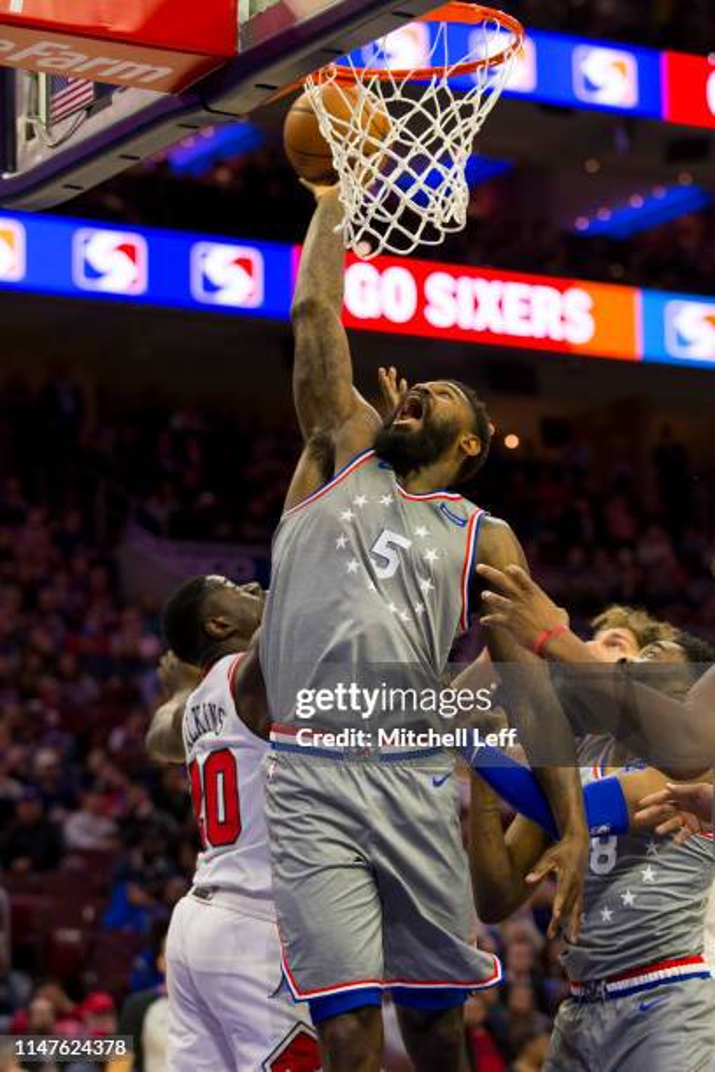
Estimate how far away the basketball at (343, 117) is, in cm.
717.6
